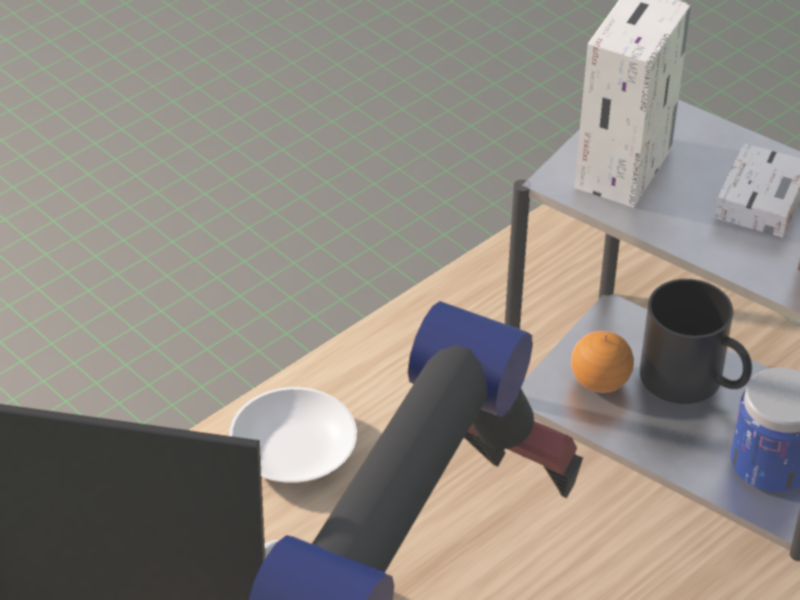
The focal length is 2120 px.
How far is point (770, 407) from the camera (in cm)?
205.8
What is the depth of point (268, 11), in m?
3.73
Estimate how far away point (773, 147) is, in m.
2.04
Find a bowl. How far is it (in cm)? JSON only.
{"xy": [297, 433], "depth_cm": 217.3}
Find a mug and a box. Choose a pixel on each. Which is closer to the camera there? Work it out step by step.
Mug: at (687, 357), depth ≈ 215.2 cm
Box: at (760, 191), depth ≈ 195.7 cm
Comparison: 195.7 < 215.2
Closer to the camera: box
